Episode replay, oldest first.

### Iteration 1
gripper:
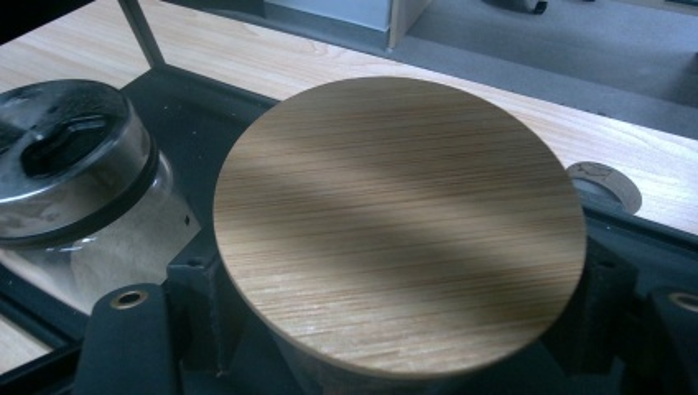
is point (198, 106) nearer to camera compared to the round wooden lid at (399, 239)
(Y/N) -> N
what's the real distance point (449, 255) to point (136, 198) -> about 3.6 in

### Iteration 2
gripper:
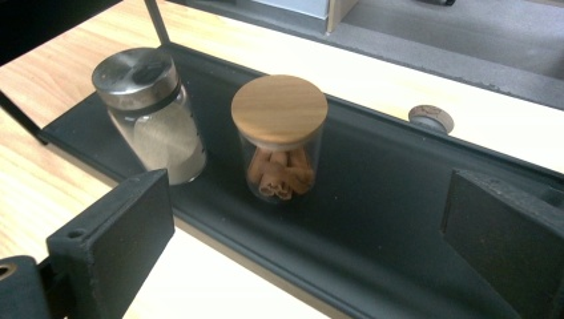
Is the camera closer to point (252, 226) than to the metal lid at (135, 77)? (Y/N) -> N
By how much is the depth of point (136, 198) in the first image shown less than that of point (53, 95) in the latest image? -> 9.0 in
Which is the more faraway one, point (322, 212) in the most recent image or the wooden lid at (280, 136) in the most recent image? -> point (322, 212) in the most recent image
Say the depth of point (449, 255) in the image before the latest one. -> about 2.5 in
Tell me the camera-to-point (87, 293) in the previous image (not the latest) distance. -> about 4.7 in
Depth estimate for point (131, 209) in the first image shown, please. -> about 4.2 in
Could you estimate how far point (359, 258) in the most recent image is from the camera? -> about 8.6 in
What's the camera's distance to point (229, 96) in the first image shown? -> about 10.7 in
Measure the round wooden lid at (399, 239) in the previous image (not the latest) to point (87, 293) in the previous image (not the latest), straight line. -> about 4.4 in
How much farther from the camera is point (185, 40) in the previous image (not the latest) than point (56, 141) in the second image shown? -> 2.8 in
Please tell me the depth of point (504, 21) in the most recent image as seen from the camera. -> about 62.8 in
